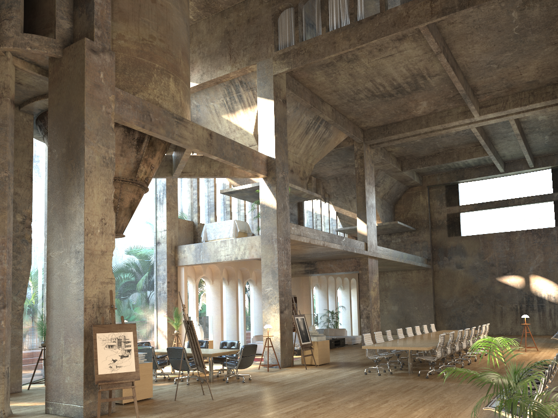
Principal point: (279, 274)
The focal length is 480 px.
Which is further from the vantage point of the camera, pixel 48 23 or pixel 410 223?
pixel 410 223

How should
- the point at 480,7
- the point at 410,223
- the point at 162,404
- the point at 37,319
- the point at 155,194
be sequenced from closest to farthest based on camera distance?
1. the point at 162,404
2. the point at 480,7
3. the point at 410,223
4. the point at 37,319
5. the point at 155,194

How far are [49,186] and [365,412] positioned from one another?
6.79 m

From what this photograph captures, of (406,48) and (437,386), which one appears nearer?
(437,386)

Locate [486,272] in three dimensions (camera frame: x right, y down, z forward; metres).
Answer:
(11.52, -0.07, 26.60)

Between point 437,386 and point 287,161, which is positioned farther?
point 287,161

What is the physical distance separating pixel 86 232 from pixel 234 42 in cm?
1015

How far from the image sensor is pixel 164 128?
10903 millimetres

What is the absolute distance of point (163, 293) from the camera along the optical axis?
1659 cm

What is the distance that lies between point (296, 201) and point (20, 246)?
37.8ft

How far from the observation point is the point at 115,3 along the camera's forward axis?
1048cm

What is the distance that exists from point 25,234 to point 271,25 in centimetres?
948

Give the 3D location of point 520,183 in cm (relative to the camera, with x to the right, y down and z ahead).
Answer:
(2620, -977, 5192)

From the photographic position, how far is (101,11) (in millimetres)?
8567

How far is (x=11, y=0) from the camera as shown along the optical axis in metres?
8.33

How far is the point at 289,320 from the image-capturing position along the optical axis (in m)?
14.4

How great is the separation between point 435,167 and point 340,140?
28.1ft

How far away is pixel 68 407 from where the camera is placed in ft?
26.2

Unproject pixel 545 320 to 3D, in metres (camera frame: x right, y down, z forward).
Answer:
(13.88, 2.46, 24.92)

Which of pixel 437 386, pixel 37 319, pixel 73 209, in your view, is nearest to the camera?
pixel 73 209

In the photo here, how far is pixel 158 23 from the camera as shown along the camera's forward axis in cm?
1108

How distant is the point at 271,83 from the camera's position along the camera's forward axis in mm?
14518

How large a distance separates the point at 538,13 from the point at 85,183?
12.4 meters
